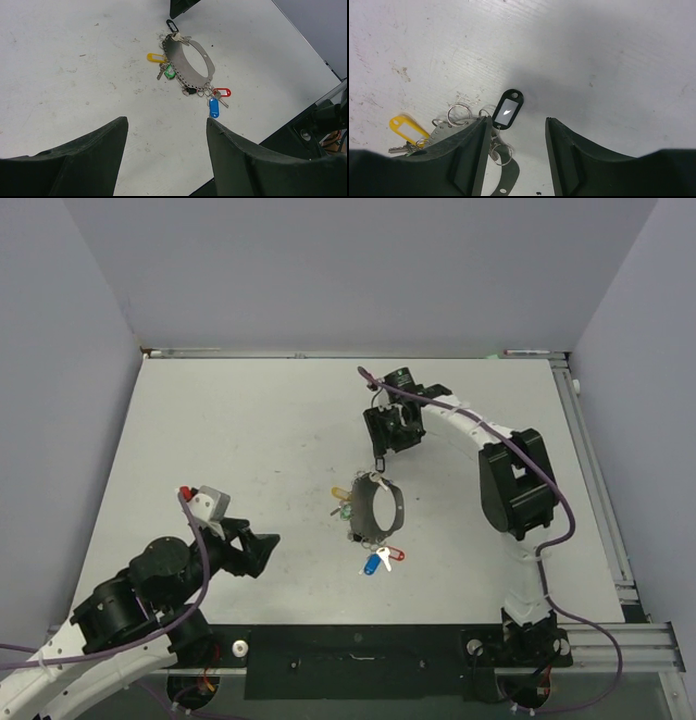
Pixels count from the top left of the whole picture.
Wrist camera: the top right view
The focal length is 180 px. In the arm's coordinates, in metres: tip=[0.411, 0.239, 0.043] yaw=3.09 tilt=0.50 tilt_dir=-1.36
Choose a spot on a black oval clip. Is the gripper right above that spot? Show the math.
Black oval clip: pixel (507, 109)
Spot straight below the gripper: (522, 104)
Gap right in the picture ≈ -0.016 m
Gap up in the picture ≈ -0.008 m
Picture right, in the arm's axes = (cos(yaw), sin(yaw)) = (cos(3.09), sin(3.09)) = (-0.999, 0.052)
Picture up, in the arm's axes = (-sin(yaw), cos(yaw)) = (-0.052, -0.999)
Move = gap right * picture right + gap up * picture up = -0.016 * (-0.999, 0.052) + (-0.008) * (-0.052, -0.999) = (0.016, 0.007) m
Goal = tip + move = (0.411, 0.239) + (0.016, 0.007) = (0.427, 0.246) m
Length of the move = sqrt(0.016^2 + 0.007^2) = 0.017 m
Lined up (within 0.02 m)? 0.017 < 0.02, so yes
